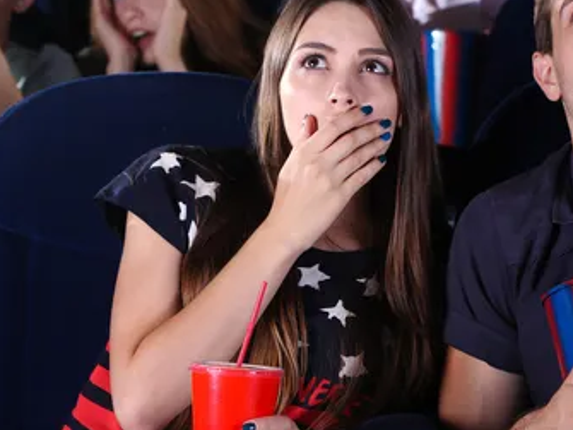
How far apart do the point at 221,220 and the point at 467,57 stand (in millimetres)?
537

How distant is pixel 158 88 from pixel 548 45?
38 centimetres

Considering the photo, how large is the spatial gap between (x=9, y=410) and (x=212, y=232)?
0.25m

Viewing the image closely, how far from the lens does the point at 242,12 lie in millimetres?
1783

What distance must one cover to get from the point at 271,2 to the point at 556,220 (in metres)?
0.97

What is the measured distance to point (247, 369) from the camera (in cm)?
85

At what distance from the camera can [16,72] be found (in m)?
1.87

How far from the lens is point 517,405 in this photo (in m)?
1.07

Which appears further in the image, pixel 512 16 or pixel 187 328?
pixel 512 16

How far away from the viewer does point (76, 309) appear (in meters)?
1.17

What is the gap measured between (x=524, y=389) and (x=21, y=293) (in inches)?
17.7

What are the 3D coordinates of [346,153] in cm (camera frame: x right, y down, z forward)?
(5, -5, 102)

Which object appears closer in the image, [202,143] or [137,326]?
[137,326]

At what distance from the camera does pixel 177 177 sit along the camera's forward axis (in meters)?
1.08

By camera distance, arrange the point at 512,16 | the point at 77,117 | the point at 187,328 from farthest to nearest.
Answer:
the point at 512,16 → the point at 77,117 → the point at 187,328

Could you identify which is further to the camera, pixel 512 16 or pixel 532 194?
pixel 512 16

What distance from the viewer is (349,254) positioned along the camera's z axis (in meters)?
1.11

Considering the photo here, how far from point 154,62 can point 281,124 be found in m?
0.74

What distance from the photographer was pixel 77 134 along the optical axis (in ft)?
3.94

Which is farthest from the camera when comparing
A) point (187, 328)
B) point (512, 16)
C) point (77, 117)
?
point (512, 16)

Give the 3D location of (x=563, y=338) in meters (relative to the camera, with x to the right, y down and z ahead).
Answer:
(0.19, 0.08, 0.85)

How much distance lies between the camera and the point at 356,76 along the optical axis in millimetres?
1089

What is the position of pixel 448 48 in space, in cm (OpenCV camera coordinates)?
(19, -19, 148)
